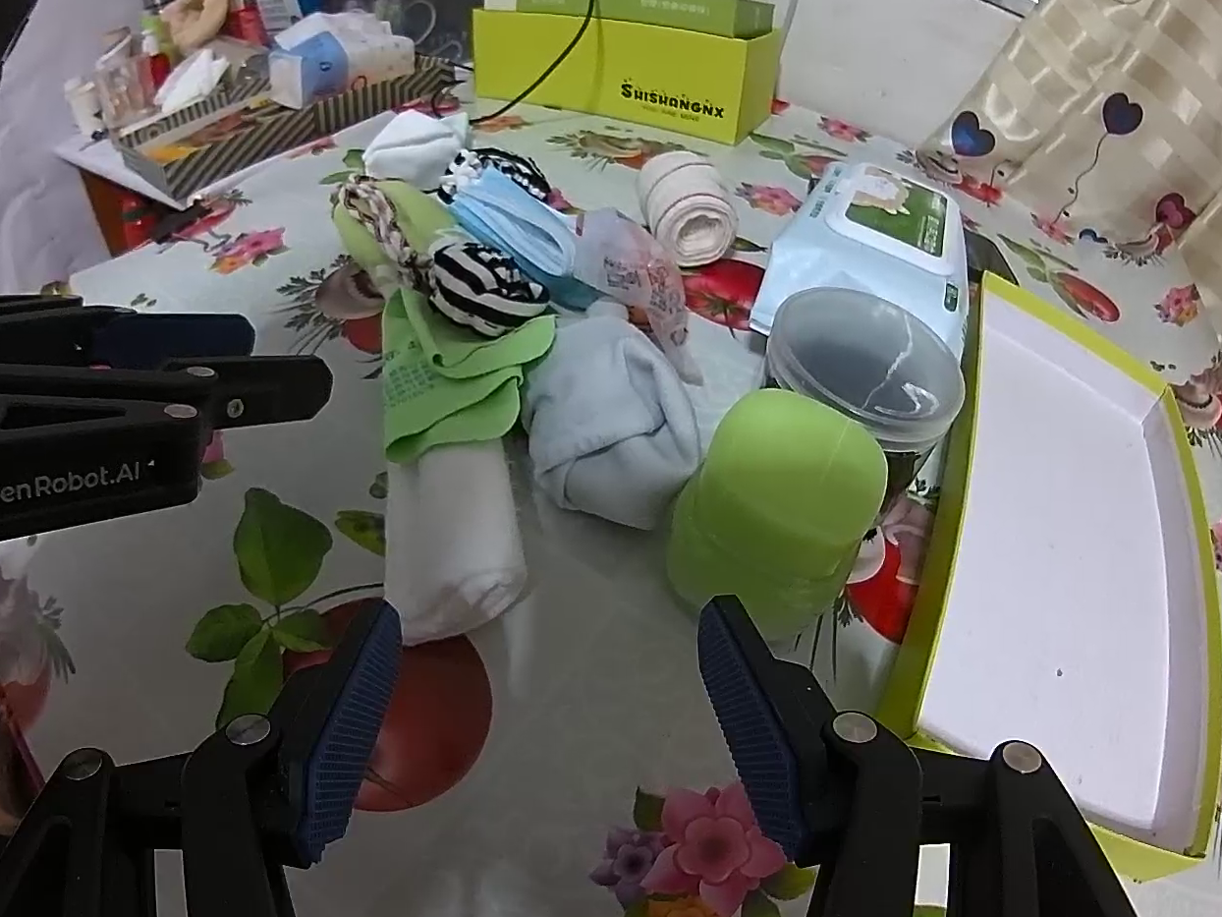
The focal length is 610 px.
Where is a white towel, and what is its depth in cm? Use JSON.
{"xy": [457, 557], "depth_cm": 16.1}
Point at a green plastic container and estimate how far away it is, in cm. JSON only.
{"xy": [773, 518], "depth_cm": 13.4}
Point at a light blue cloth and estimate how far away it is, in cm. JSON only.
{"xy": [489, 202], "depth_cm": 25.8}
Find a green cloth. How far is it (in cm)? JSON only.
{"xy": [446, 389], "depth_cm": 20.0}
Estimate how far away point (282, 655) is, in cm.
17.1
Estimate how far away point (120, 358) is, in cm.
15.3
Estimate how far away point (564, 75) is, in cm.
47.5
